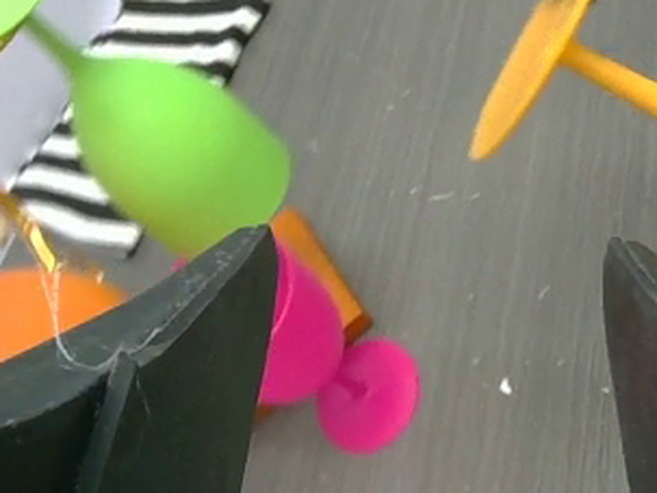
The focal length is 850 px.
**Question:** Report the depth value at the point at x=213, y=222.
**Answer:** 0.427 meters

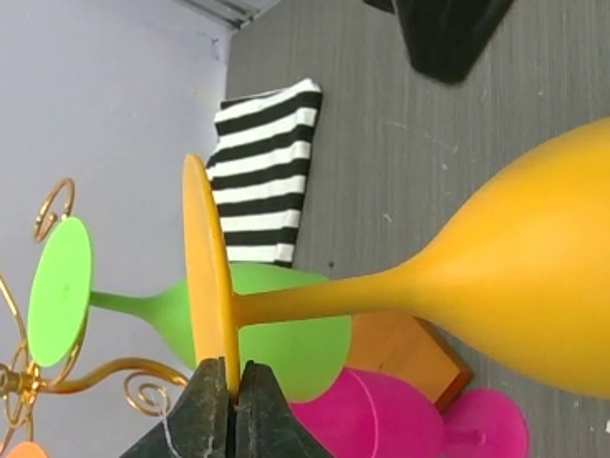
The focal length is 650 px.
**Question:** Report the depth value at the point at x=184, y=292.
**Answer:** 0.351 meters

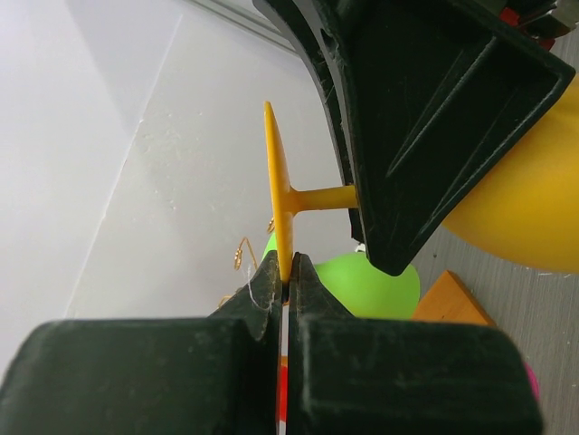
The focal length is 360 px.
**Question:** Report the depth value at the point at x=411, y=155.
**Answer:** 0.116 meters

